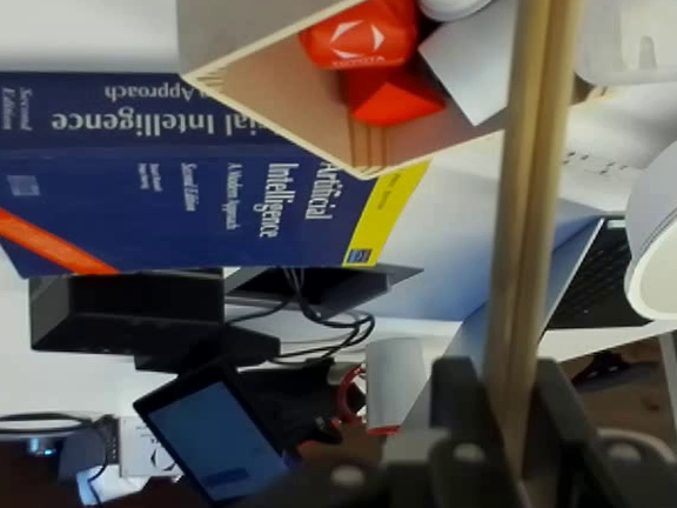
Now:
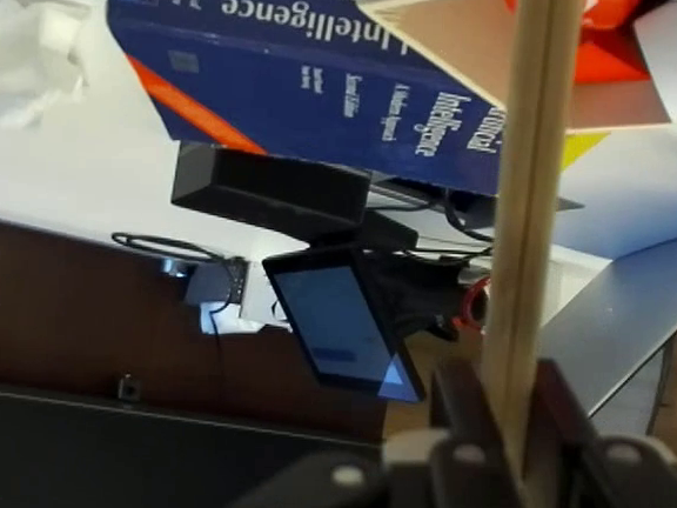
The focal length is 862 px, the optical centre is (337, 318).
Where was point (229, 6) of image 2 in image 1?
[59, 122]
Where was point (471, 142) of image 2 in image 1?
[309, 212]
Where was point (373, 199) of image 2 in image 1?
[229, 309]
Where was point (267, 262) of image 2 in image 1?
[138, 404]
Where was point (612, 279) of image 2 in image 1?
[467, 339]
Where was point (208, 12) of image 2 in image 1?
[40, 131]
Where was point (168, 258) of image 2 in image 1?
[33, 436]
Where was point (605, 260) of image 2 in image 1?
[456, 323]
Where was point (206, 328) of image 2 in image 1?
[87, 500]
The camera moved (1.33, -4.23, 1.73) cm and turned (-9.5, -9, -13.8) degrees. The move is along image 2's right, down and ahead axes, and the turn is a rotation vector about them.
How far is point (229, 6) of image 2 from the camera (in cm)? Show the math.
Same point in image 1: (59, 122)
Lens distortion: small
Without the rotation = (59, 122) rotated by (9.5, 9, 13.8) degrees = (262, -72)
Disparity in y = -72 - 6 = -78 px
Pixels from centre = -72 - 318 = -390 px
Depth = (focal length * move down - pixels from centre * move ahead) / disparity = (862 * (-4.23) - (-390) * 1.73) / (-78) = (-3646.26 - (-674.7)) / (-78) = -2971.56 / (-78) = 38.1 cm
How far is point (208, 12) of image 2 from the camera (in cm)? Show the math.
Same point in image 1: (40, 131)
Lens distortion: small
Without the rotation = (40, 131) rotated by (9.5, 9, 13.8) degrees = (242, -67)
Disparity in y = -67 - 12 = -79 px
Pixels from centre = -67 - 318 = -385 px
Depth = (focal length * move down - pixels from centre * move ahead) / disparity = (862 * (-4.23) - (-385) * 1.73) / (-79) = (-3646.26 - (-666.05)) / (-79) = -2980.21 / (-79) = 37.7 cm
